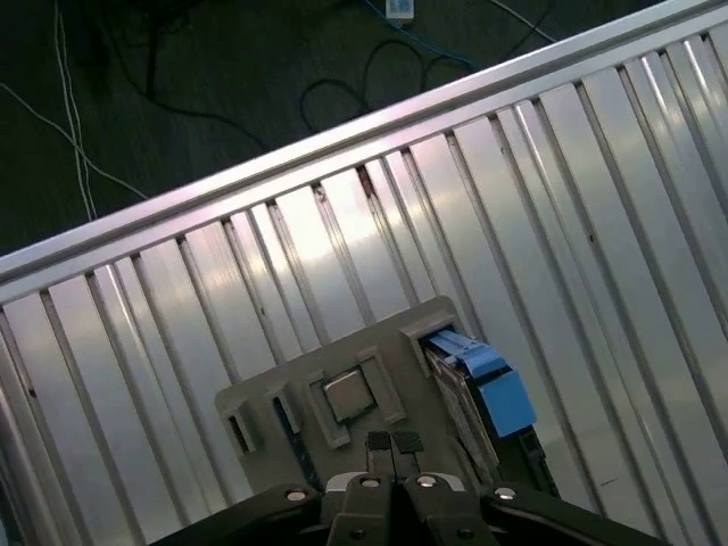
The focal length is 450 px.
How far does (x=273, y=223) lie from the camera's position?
0.375 m

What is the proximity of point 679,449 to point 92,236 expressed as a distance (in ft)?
1.704

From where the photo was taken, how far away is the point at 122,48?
120.9 centimetres

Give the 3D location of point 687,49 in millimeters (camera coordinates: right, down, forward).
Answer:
(281, -197, 385)

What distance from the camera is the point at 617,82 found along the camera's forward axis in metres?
0.382

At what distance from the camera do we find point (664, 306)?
382 millimetres

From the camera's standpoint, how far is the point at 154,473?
36.5 centimetres

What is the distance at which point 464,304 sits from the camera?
37.7 centimetres

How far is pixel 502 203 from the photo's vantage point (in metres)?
0.378

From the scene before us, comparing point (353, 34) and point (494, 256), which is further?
point (353, 34)

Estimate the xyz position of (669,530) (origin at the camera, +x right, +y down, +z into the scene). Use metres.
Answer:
(0.256, 0.210, 0.371)

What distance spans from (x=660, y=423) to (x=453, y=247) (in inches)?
8.99

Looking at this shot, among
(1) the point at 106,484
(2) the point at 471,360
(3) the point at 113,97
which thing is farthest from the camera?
(3) the point at 113,97

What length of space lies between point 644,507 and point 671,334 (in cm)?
14.6

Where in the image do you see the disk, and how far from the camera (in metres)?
[477, 391], 0.215 metres

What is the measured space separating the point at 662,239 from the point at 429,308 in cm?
21.0

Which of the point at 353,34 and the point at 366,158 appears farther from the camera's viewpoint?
the point at 353,34

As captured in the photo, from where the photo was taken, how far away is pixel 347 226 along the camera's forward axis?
1.228 feet
